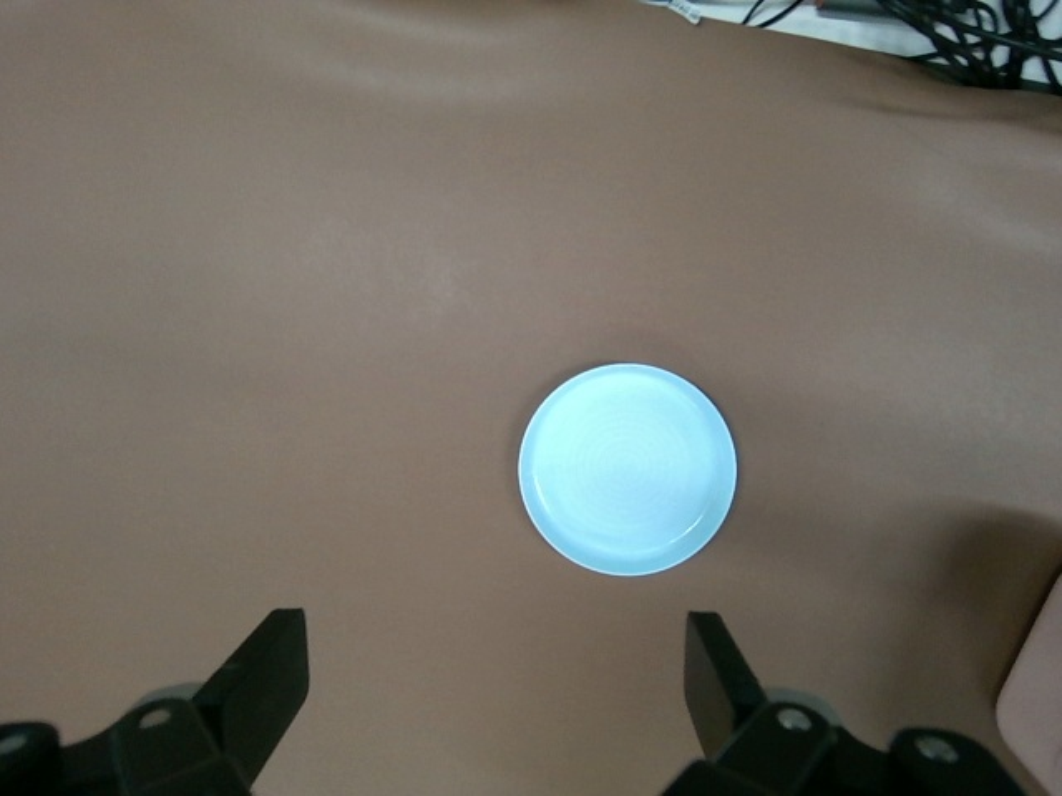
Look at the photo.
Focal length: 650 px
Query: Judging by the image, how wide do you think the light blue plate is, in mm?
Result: about 186 mm
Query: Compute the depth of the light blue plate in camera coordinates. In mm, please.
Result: about 566 mm
